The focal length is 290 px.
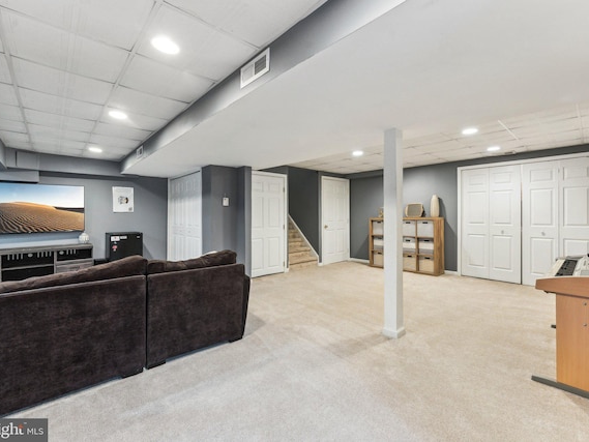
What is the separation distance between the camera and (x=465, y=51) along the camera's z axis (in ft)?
4.97

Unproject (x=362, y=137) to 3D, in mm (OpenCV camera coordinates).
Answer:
(805, -980, 3308)

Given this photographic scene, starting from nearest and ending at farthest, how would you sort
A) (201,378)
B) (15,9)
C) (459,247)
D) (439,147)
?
(15,9) → (201,378) → (439,147) → (459,247)

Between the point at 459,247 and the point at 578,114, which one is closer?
the point at 578,114

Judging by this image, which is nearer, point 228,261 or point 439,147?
point 228,261

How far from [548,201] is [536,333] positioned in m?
2.86

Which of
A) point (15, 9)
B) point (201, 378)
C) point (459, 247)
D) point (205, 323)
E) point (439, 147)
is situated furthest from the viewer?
point (459, 247)

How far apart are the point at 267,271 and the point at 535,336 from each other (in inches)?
171

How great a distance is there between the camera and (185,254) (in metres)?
6.09

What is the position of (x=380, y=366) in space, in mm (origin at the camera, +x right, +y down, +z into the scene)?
(717, 1212, 2340)

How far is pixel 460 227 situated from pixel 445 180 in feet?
3.31

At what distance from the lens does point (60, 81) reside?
2527 mm

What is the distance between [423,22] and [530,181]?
16.3 feet

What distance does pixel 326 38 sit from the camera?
59.2 inches

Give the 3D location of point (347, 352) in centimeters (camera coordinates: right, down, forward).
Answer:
(49, 121, 260)

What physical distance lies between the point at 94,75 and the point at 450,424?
3.59 meters

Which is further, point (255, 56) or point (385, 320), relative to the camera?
point (385, 320)

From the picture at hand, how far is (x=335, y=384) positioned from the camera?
2.11m

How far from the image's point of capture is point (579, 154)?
4.27 m

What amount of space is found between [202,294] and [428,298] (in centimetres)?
326

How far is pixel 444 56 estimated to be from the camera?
5.16 ft

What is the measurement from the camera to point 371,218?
6.90m

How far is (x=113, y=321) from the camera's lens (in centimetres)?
223
